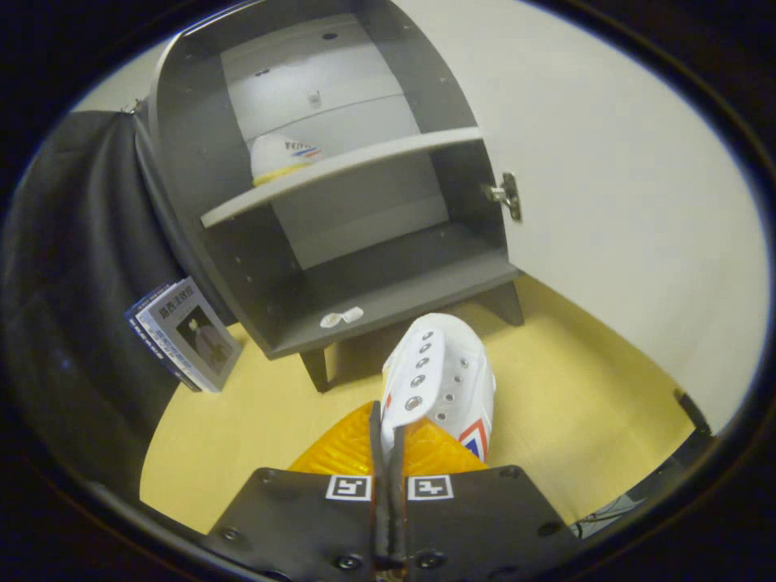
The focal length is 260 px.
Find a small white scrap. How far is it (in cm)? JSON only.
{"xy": [337, 318], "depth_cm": 32.7}
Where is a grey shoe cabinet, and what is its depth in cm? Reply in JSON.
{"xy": [205, 186], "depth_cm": 23.6}
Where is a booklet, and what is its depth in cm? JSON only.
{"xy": [185, 333], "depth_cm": 40.4}
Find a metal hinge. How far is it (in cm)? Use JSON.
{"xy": [506, 194], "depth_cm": 25.7}
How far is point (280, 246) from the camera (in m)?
0.457
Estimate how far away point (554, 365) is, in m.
0.303
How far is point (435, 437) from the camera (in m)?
0.106
